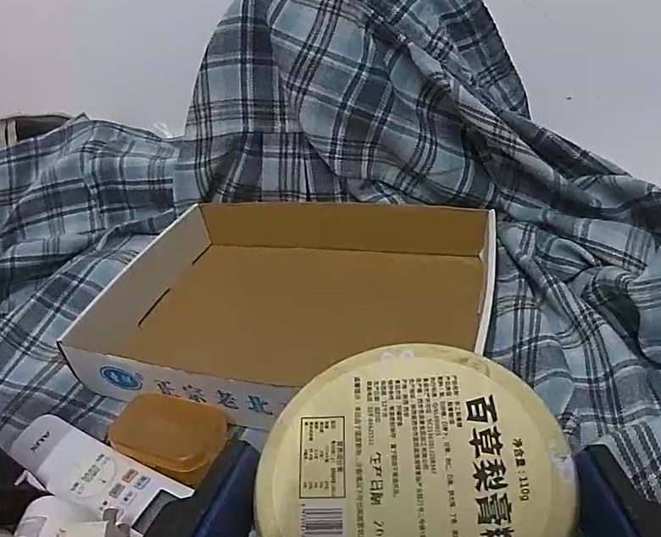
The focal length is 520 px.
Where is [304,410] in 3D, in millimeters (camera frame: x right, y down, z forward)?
(-6, 30, 109)

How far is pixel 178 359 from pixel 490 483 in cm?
26.5

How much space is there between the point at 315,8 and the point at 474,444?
330 millimetres

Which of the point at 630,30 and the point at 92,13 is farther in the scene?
the point at 92,13

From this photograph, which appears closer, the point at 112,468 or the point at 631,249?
the point at 112,468

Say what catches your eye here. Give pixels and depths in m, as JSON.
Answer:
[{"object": "open cardboard box", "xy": [177, 379], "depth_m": 0.258}, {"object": "round yellow tin", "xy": [414, 426], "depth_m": 0.101}]

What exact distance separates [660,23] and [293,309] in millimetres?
408

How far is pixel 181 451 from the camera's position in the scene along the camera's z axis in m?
0.236

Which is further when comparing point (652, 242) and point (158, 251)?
point (158, 251)

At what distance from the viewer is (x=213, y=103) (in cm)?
38.1

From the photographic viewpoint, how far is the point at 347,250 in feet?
1.313

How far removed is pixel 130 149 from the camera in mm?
485

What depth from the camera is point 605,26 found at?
0.390 metres

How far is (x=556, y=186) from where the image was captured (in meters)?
0.323

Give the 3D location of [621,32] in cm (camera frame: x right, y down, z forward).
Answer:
(25.4, -22.4, 38.6)

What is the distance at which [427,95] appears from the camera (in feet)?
1.129

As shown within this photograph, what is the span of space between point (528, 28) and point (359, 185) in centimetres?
22.8

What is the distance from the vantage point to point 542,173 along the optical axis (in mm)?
319
